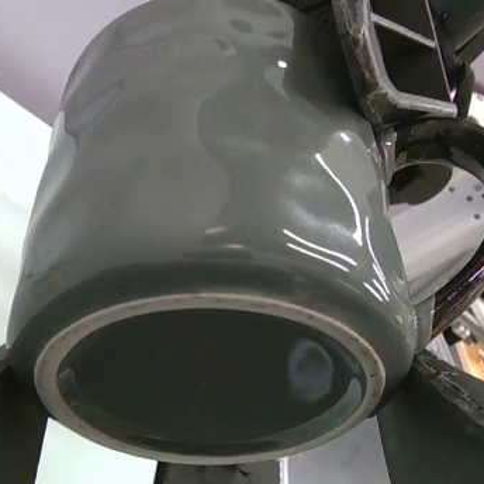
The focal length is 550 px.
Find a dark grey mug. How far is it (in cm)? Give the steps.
Pixel: (175, 353)
Edges: (53, 135), (410, 364)
Span in pixels = sqrt((410 - 53)**2 + (364 - 135)**2) = 424 px
True span ~ 9.0 cm
Depth = focal length * true span / span in pixels = 550 * 9.0 / 424 = 11.7 cm
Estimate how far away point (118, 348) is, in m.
0.110
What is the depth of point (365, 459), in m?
0.637
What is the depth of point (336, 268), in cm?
9.4
